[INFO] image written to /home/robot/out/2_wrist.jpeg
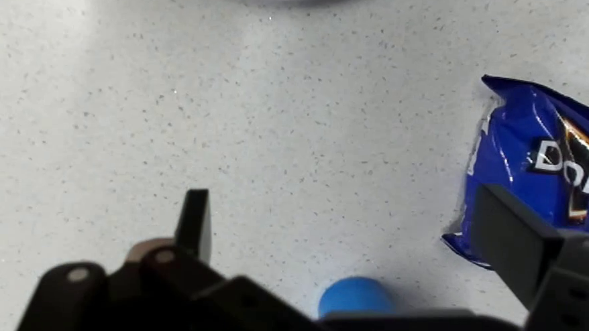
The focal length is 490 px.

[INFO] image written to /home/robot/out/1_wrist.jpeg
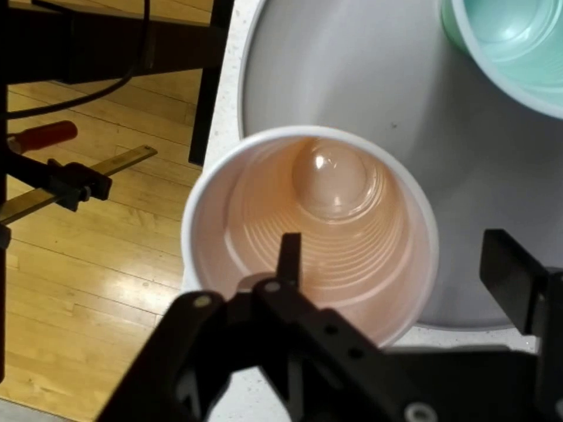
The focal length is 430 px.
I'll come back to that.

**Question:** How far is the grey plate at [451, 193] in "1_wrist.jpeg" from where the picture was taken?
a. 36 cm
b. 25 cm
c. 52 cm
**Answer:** b

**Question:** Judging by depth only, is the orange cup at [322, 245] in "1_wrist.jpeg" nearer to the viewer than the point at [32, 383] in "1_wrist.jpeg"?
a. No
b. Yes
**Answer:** b

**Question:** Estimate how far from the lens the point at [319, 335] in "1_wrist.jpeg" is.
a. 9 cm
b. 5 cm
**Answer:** a

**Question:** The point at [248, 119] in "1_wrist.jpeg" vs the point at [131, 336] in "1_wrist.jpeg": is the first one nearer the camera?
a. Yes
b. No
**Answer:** a

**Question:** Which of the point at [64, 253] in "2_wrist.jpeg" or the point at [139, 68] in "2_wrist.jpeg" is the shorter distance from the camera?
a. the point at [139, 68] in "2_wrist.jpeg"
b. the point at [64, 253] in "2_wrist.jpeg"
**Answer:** a

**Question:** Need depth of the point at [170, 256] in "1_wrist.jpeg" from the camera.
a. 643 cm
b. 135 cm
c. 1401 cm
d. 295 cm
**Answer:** b

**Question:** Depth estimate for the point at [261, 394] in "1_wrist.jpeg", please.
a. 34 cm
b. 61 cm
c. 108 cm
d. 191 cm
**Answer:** a

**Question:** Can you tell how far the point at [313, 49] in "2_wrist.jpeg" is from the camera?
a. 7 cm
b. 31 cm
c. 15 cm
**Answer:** b

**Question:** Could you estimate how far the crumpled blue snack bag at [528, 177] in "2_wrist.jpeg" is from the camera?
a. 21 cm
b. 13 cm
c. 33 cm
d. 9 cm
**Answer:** c

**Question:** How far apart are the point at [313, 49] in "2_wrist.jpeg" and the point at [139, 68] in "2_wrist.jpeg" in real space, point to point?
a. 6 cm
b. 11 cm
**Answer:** b

